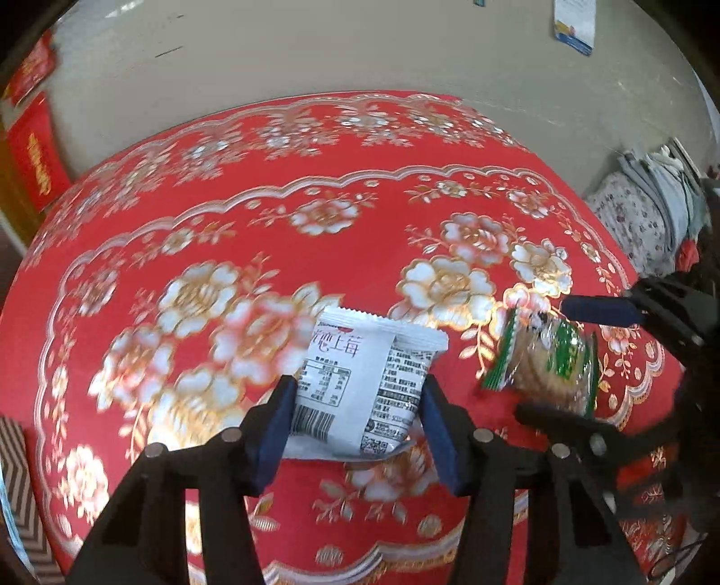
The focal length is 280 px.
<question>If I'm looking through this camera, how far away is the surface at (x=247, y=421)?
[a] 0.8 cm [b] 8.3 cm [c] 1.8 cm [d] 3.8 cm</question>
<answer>[b]</answer>
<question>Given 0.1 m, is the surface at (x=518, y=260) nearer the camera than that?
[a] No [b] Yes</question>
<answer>[a]</answer>
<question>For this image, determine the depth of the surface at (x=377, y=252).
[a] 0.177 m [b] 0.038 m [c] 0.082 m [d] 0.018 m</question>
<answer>[a]</answer>
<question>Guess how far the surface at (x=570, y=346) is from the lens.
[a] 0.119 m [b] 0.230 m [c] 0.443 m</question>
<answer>[a]</answer>
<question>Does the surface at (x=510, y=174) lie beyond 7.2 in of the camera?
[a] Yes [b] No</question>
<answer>[a]</answer>
